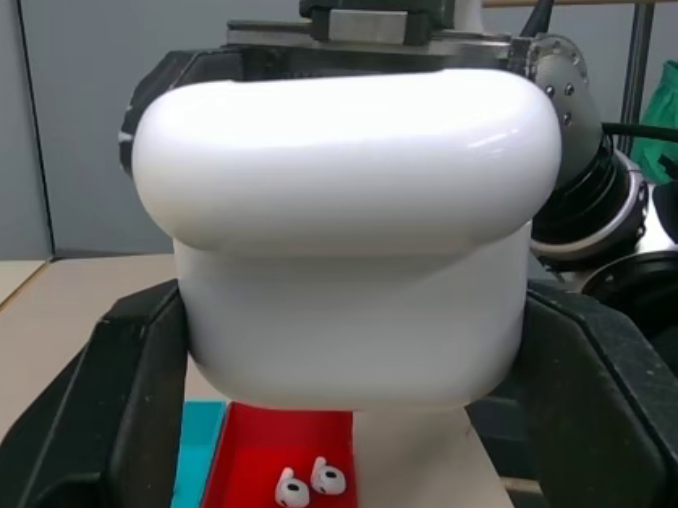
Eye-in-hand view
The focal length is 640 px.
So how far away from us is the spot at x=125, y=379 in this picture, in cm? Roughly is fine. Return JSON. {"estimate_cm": 7}
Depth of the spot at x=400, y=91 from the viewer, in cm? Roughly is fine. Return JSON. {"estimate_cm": 8}
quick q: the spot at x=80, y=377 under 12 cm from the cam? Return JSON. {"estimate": true}
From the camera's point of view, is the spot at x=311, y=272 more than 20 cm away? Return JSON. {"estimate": false}
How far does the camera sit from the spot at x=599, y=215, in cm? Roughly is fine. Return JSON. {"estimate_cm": 31}
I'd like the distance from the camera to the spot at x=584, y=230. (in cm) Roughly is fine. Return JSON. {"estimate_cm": 31}
